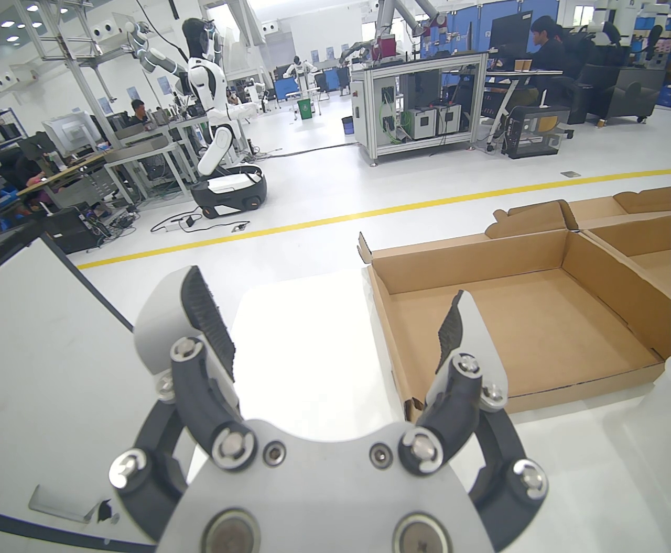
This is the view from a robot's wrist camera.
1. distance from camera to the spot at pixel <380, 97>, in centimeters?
Somewhere near 251.6cm.
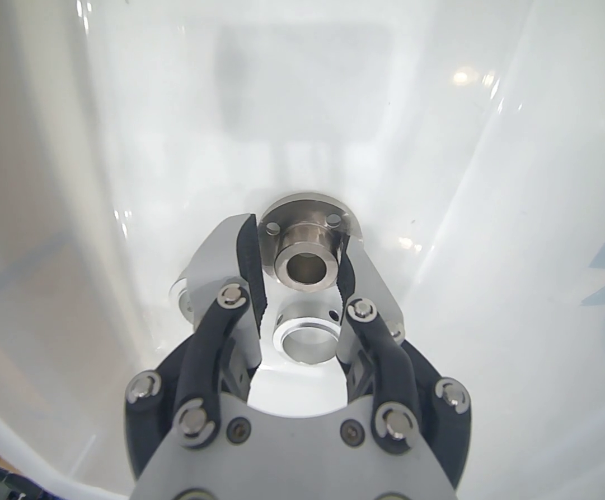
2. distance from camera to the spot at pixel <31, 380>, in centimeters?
Somewhere near 11.6cm.
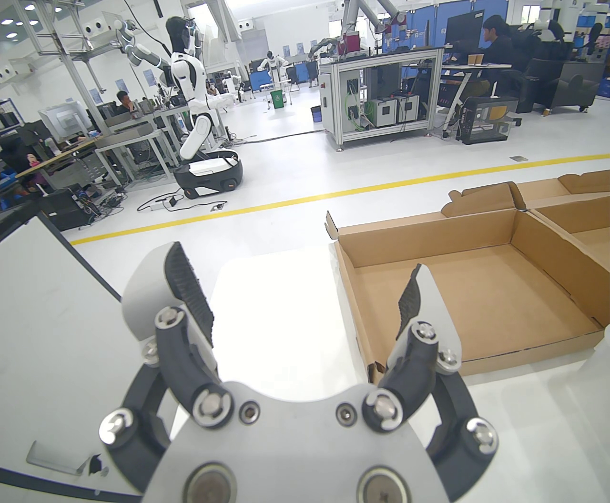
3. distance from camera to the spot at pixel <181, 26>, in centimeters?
Somewhere near 174.3cm.
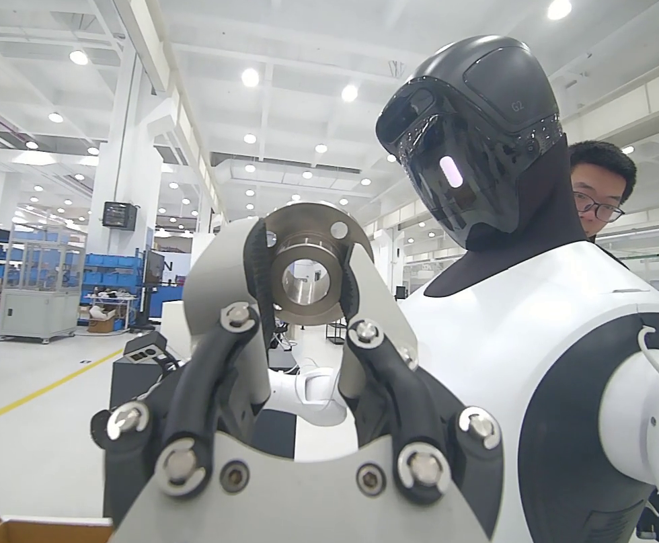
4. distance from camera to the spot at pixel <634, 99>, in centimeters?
Somewhere near 472.7cm.
